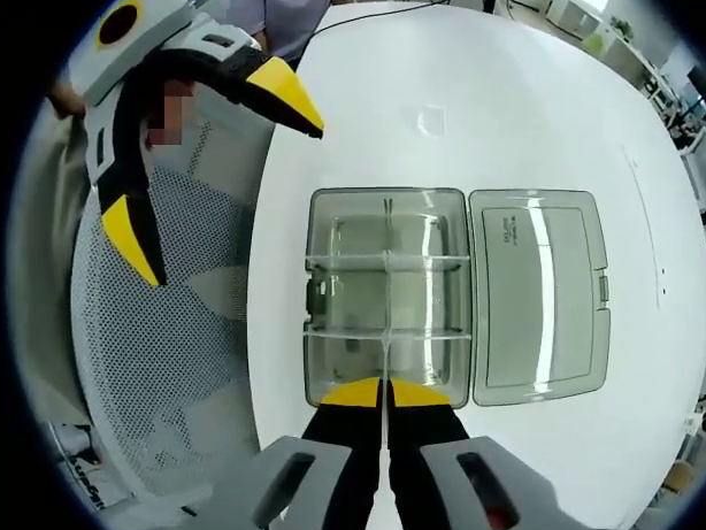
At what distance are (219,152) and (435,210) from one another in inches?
9.30

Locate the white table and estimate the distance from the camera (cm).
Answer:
(507, 117), 22.0 cm

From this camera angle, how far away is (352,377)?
0.640 feet

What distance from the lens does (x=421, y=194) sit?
0.571ft

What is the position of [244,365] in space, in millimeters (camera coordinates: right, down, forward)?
(-119, 106, 226)

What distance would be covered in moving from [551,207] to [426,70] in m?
0.262

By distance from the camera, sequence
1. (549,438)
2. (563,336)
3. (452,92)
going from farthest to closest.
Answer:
(452,92), (549,438), (563,336)

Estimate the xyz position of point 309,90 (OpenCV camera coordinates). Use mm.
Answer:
(-66, -242, 269)

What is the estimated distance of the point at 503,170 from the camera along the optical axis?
0.687 feet

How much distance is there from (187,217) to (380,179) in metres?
0.200

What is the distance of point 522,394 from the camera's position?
0.416 feet

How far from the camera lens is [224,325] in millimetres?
227

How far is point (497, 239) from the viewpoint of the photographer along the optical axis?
0.161m

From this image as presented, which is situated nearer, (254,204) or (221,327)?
(221,327)

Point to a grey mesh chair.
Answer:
[162, 336]

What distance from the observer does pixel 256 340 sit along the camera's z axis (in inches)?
8.51

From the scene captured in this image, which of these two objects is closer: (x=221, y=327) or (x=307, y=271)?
(x=307, y=271)

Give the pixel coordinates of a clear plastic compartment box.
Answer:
(386,296)

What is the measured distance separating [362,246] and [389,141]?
0.394 ft

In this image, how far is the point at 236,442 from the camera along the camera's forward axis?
0.194m

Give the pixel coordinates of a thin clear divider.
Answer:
[384, 356]
